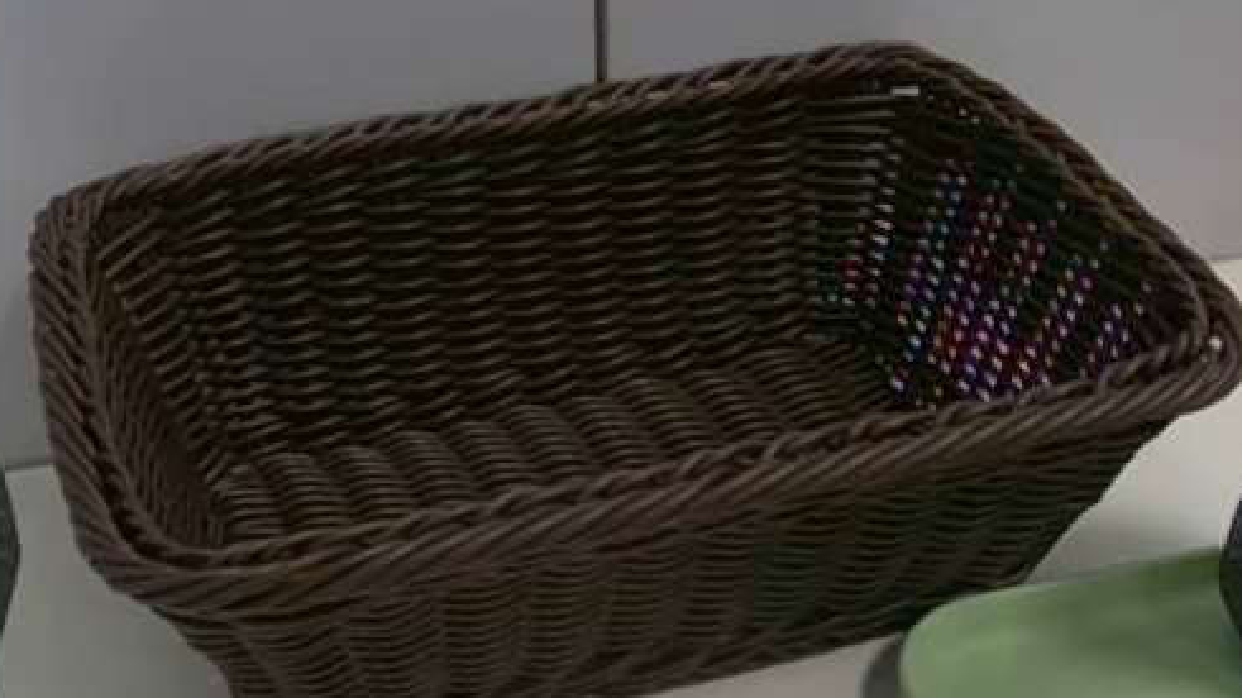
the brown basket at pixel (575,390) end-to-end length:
29 centimeters.
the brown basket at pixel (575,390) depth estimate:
55 centimeters.
